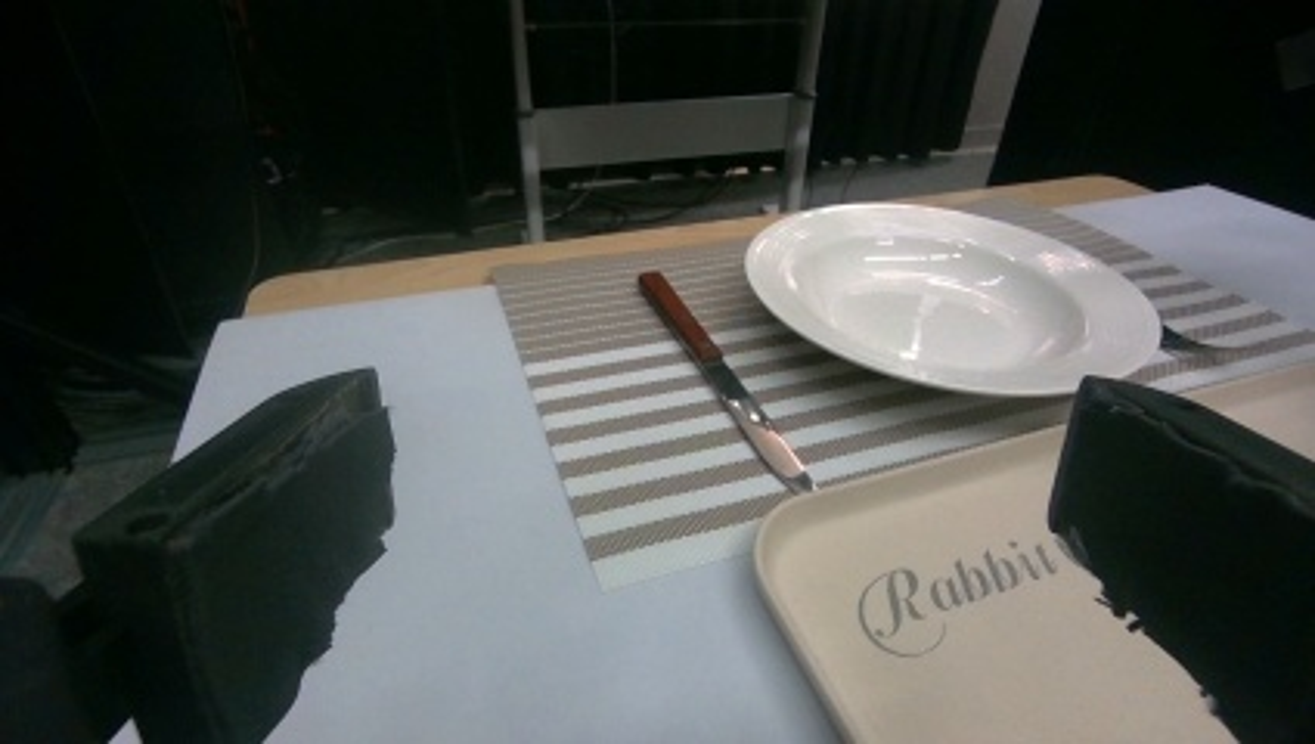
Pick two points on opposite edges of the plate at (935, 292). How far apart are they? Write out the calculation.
Actual size: about 20.6 cm
Edge pixels: (748, 249), (1151, 350)
Size in pixels = sqrt((1151 - 748)^2 + (350 - 249)^2) = 415 px
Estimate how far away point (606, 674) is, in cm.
21.6
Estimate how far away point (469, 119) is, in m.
1.954
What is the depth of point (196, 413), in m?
0.318
